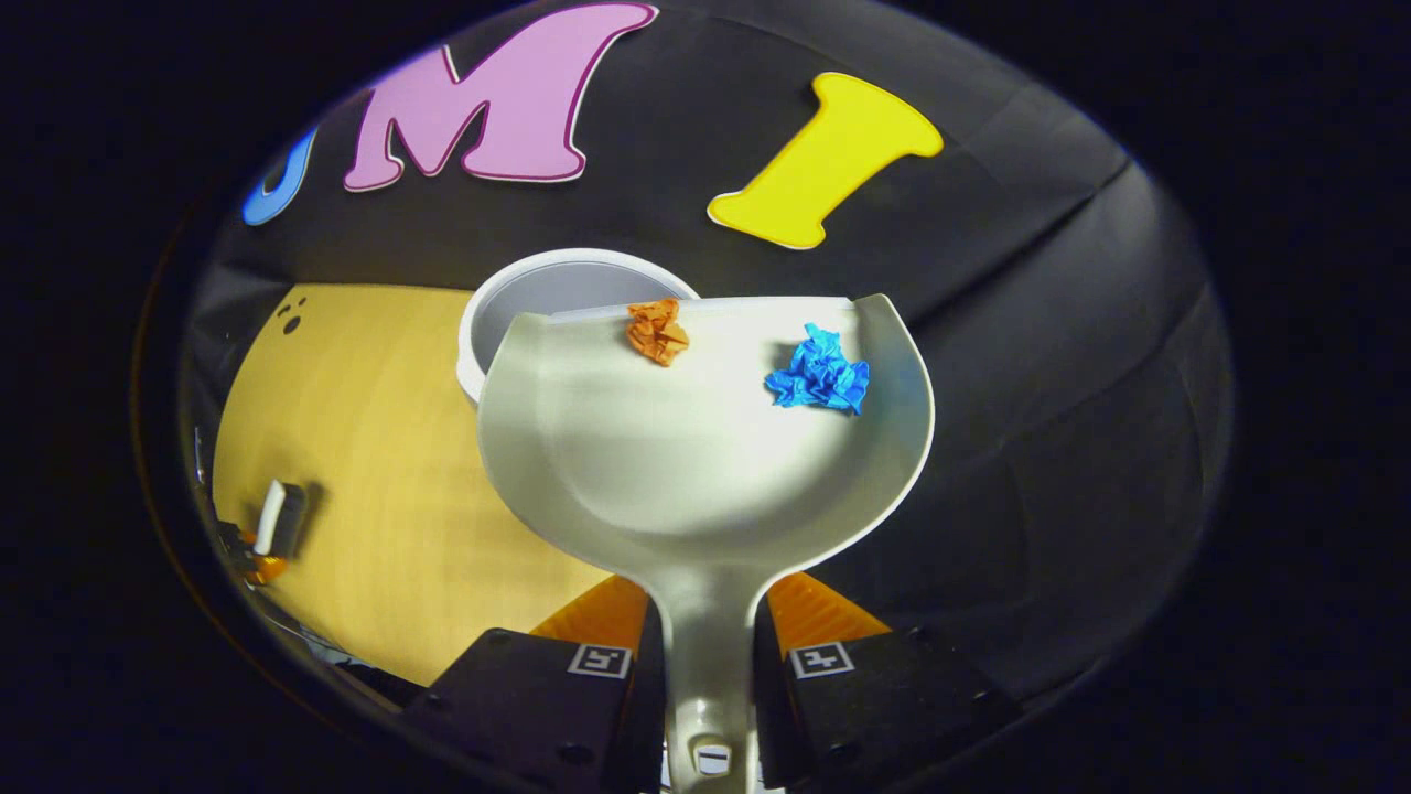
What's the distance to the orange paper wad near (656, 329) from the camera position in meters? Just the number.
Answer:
0.177
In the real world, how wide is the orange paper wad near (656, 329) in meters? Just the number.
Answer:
0.029
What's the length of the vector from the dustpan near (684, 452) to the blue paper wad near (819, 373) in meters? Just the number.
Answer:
0.079
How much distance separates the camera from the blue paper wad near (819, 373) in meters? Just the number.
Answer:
0.167
